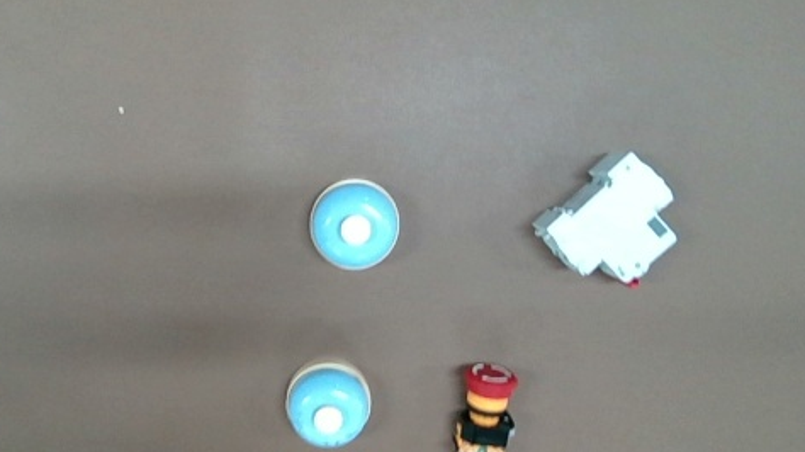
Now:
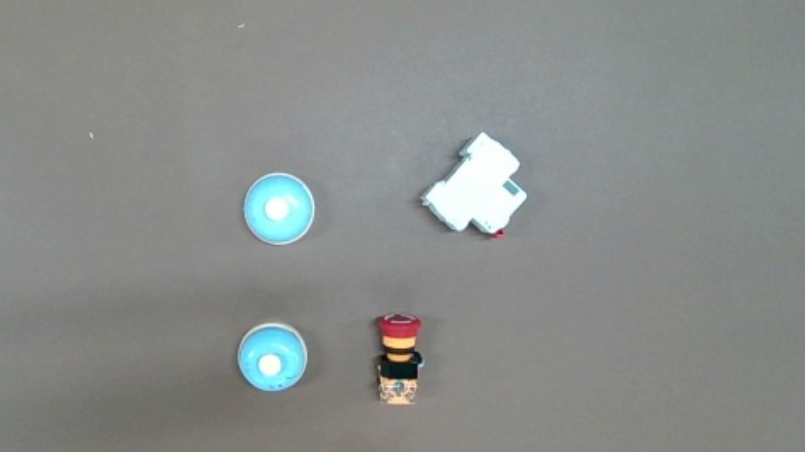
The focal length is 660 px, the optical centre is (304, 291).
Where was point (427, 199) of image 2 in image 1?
[545, 230]
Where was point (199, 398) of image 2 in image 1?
[234, 442]
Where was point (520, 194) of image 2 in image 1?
[668, 236]
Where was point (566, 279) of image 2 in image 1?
[701, 339]
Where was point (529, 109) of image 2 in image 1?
[687, 123]
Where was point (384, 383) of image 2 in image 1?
[464, 448]
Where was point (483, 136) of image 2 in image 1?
[631, 158]
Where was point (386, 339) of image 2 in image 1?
[472, 395]
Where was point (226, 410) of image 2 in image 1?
out of view
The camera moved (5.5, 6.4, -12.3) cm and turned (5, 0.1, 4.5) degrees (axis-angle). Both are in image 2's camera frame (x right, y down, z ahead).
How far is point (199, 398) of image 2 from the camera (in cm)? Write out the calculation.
Match in image 1: (234, 442)
Lens distortion: small
Corrected for the turn = (234, 442) rotated by (-5, -0.1, -4.5) degrees = (246, 509)
Disparity in y = 509 - 398 = 111 px
Pixels from centre = 509 - 291 = 218 px
Depth = (focal length * move down - pixels from centre * move ahead) / disparity = (660 * 6.4 - 218 * (-12.3)) / 111 = (4224 - (-2681.4)) / 111 = 6905.4 / 111 = 62.2 cm
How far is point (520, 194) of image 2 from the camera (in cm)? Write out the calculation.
Match in image 1: (668, 236)
Lens distortion: small
Corrected for the turn = (668, 236) rotated by (-5, -0.1, -4.5) degrees = (661, 266)
Disparity in x = 661 - 520 = 141 px
Pixels from centre = 661 - 304 = 357 px
Depth = (focal length * move right - pixels from centre * move ahead) / disparity = (660 * 5.5 - 357 * (-12.3)) / 141 = (3630 - (-4391.1)) / 141 = 8021.1 / 141 = 56.9 cm
